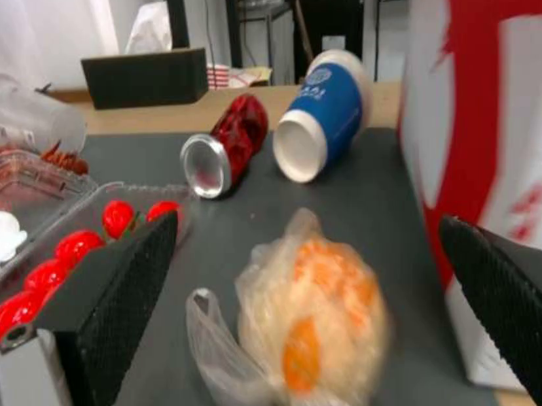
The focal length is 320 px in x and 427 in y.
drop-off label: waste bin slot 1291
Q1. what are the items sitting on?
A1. They're on a dark gray mat on top of a light wood table.

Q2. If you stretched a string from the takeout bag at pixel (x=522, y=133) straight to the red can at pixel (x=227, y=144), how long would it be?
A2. About 24.7 centimeters.

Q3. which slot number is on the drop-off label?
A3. slot 1291

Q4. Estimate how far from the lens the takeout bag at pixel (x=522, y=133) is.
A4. Estimated at 12.0 centimeters.

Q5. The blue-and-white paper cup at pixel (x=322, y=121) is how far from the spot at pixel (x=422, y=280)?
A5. I'd say 16.0 centimeters.

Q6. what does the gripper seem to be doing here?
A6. It looks like it's moving in to pick something up from a cluttered table, maybe to clear it.

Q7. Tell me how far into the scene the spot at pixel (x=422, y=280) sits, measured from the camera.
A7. 22.0 centimeters, roughly.

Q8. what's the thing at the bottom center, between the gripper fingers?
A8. It's a clear plastic bag with pale and orange contents, probably food.

